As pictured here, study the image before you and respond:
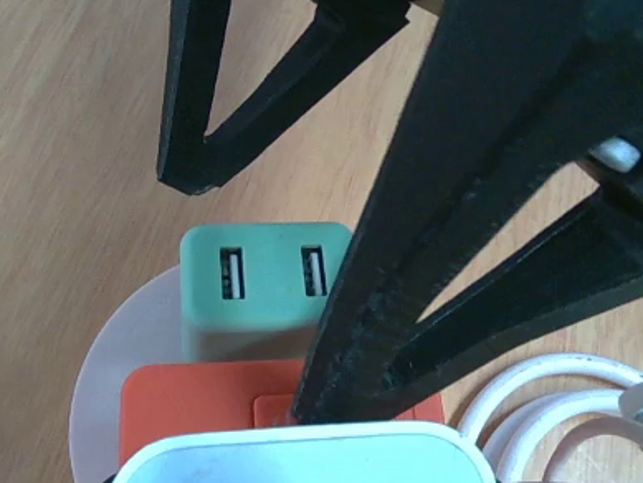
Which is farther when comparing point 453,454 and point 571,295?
point 571,295

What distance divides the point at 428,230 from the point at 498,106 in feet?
0.055

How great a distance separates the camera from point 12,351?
0.196m

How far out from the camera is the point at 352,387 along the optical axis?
101 mm

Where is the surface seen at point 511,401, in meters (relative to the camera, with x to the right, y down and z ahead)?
(0.064, 0.053, 0.215)

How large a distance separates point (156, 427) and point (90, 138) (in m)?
0.155

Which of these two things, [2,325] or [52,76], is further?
[52,76]

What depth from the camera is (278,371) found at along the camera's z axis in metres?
0.115

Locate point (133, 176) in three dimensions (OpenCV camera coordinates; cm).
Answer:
(-6.7, -2.3, 23.0)

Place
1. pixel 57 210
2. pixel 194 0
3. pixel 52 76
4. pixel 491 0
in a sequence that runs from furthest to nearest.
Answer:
1. pixel 52 76
2. pixel 57 210
3. pixel 194 0
4. pixel 491 0

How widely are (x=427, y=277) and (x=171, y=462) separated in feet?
0.128

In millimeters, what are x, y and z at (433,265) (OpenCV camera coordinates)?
(14, 3, 82)

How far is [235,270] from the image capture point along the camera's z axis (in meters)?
0.139

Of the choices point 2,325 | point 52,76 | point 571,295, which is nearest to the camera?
point 571,295

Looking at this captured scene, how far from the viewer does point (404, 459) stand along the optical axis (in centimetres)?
7.5

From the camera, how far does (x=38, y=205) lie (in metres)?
0.219

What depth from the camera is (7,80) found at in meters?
0.239

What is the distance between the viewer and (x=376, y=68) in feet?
0.885

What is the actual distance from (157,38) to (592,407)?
0.690 feet

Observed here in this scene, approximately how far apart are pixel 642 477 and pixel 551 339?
53mm

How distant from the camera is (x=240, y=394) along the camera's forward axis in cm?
11.2

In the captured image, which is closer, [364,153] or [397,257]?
[397,257]
